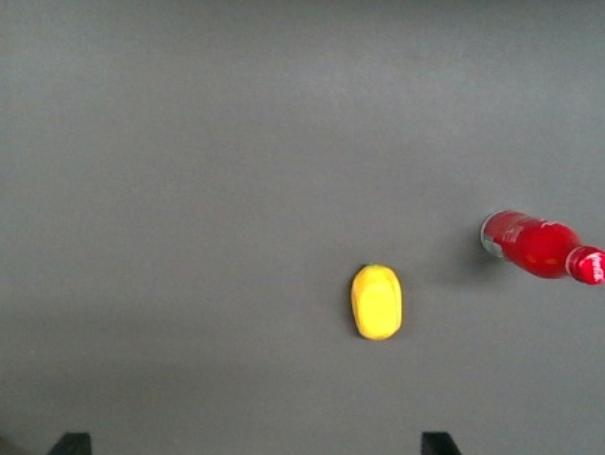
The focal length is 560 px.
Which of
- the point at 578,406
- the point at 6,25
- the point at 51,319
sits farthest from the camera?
the point at 578,406

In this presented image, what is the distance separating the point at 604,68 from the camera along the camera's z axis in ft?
1.92

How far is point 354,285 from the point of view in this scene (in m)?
0.58

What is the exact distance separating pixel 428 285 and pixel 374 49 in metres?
0.25

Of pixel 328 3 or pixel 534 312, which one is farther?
pixel 534 312

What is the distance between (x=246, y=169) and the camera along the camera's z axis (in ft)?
1.91

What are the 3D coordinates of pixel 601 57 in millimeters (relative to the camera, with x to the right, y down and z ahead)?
(305, -174, 583)

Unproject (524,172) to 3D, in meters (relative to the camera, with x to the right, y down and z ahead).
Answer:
(0.234, -0.057, 0.595)

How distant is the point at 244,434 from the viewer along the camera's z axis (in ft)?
2.04

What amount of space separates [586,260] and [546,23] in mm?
277

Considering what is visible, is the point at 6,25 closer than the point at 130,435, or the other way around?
the point at 6,25

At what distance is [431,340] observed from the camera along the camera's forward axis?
2.017ft

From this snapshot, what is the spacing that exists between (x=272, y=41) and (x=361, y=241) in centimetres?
22.6

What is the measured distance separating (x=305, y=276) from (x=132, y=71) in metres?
0.28

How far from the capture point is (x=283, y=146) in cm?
58.1

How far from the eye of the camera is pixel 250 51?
0.57 meters

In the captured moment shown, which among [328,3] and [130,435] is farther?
[130,435]

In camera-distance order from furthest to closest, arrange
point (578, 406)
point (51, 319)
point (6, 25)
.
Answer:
1. point (578, 406)
2. point (51, 319)
3. point (6, 25)

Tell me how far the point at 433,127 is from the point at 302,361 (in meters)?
0.29

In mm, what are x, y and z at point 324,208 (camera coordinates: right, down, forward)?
(22, -19, 591)

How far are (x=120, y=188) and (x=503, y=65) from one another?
414 millimetres

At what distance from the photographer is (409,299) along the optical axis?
0.61 meters

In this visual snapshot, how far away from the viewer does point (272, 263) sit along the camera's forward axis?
59.6 cm
